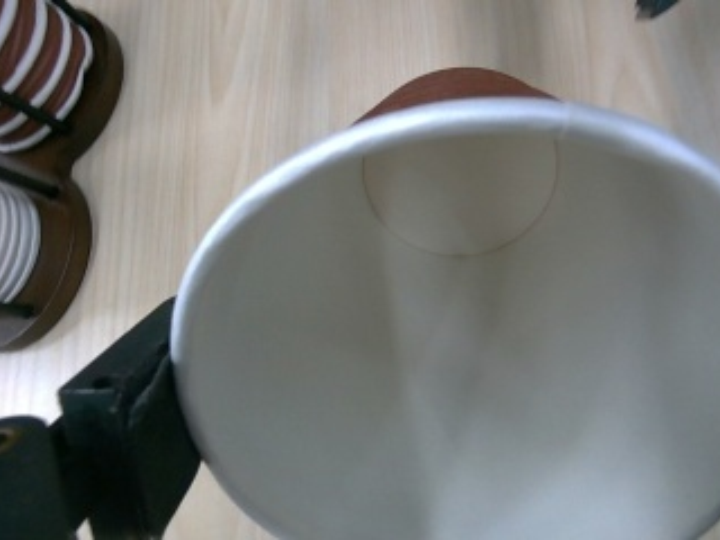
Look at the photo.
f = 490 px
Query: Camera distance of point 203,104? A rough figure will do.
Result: 10 inches
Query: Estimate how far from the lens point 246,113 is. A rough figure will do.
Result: 10 inches
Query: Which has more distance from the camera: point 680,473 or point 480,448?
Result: Point 480,448
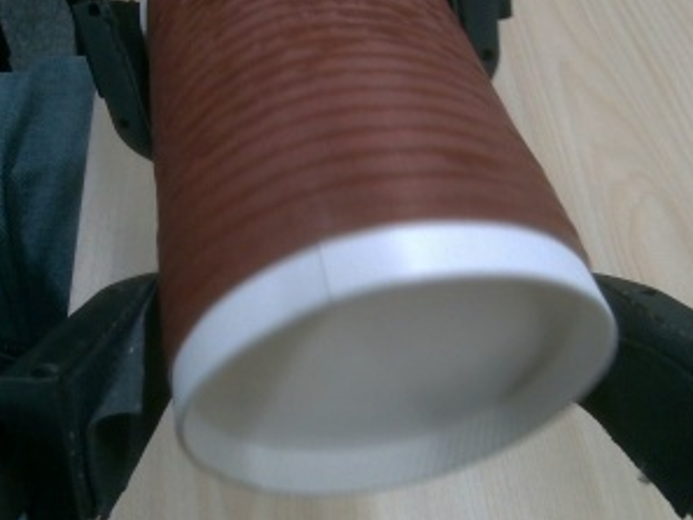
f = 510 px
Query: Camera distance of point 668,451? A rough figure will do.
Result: 3 inches
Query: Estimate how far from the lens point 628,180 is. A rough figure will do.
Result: 10 inches
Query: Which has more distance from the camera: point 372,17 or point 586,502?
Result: Point 586,502
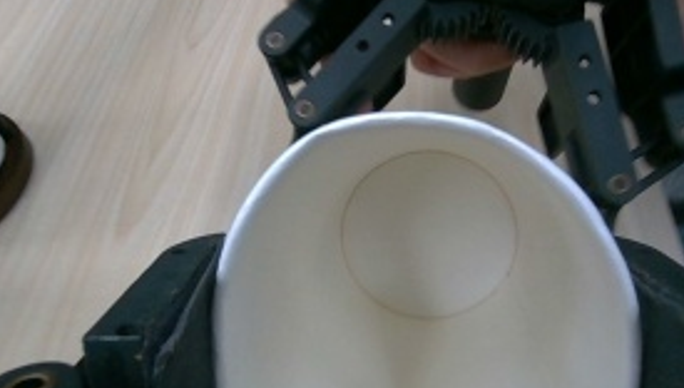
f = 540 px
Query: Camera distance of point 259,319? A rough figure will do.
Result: 4 inches
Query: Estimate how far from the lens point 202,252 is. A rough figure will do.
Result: 3 inches
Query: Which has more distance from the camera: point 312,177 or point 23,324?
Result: Point 23,324
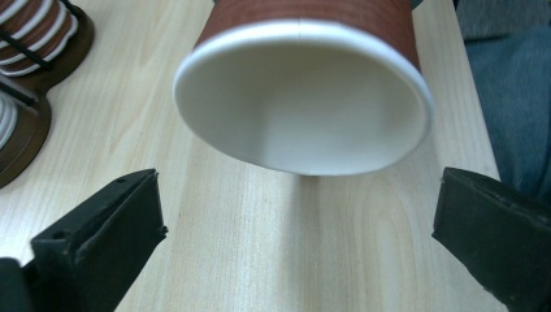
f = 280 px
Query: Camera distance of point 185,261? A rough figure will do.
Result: 7 inches
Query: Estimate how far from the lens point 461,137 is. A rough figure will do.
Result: 7 inches
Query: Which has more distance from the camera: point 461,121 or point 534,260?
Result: Point 461,121
